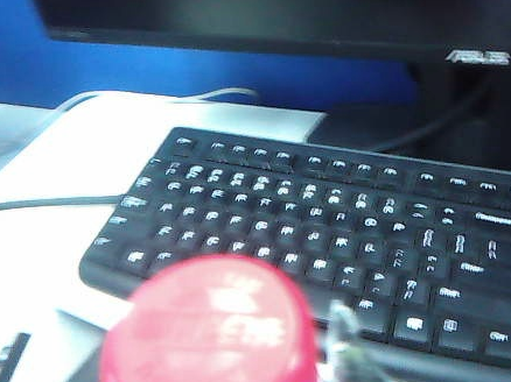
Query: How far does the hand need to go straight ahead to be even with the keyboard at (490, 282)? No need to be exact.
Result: 15 cm
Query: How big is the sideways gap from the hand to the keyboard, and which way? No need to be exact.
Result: 13 cm to the right
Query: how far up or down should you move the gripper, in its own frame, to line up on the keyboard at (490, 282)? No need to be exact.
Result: 16 cm down
